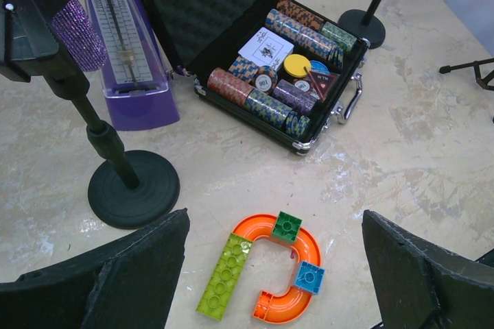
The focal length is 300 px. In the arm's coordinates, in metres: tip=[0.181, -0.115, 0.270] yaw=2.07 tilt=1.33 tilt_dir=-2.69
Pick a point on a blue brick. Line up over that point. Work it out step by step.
Blue brick: pixel (307, 273)
Going straight down, the gripper lands at: (240, 279)
Error right in the picture: about 0.079 m
Error up in the picture: about 0.006 m
Picture right, in the arm's axes = (cos(yaw), sin(yaw)) = (cos(2.07), sin(2.07)) = (-0.479, 0.878)
Picture up, in the arm's axes = (-sin(yaw), cos(yaw)) = (-0.878, -0.479)
Move = error right * picture right + error up * picture up = 0.079 * (-0.479, 0.878) + 0.006 * (-0.878, -0.479) = (-0.043, 0.066) m
New position = tip + move = (0.181, -0.115) + (-0.043, 0.066) = (0.138, -0.049) m
Length of the move = sqrt((-0.043)^2 + 0.066^2) = 0.079 m
Lined up already (within 0.02 m)? 0.079 >= 0.02, so no
